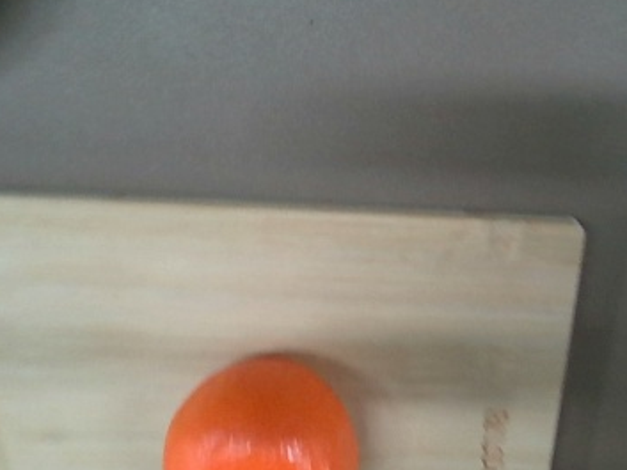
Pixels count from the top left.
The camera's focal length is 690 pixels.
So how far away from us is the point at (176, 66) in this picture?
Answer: 27.7 cm
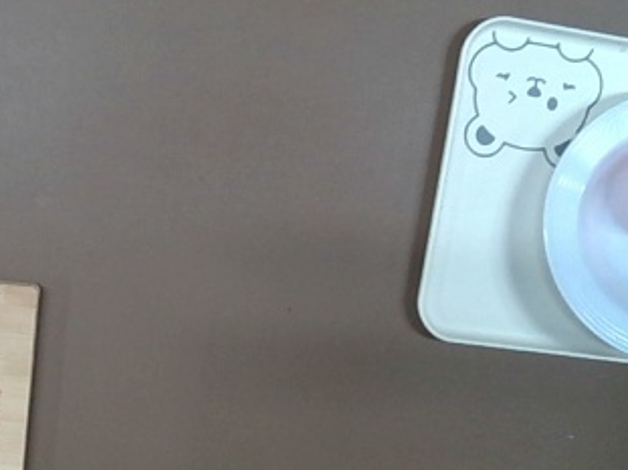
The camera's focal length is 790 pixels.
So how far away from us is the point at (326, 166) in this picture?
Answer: 63.7 cm
